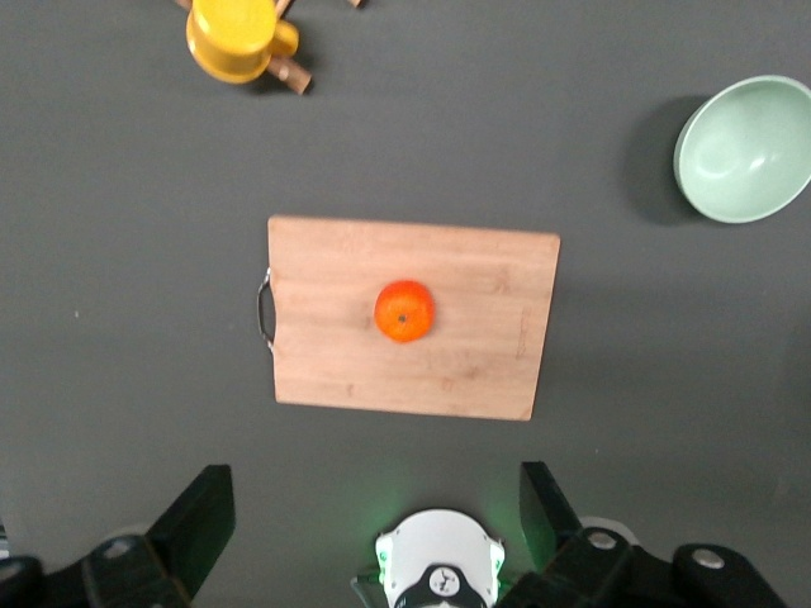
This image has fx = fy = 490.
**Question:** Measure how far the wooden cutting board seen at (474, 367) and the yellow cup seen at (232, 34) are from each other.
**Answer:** 42.8cm

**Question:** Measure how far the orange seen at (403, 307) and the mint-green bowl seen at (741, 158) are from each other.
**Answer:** 39.3cm

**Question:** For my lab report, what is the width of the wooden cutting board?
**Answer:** 32.3cm

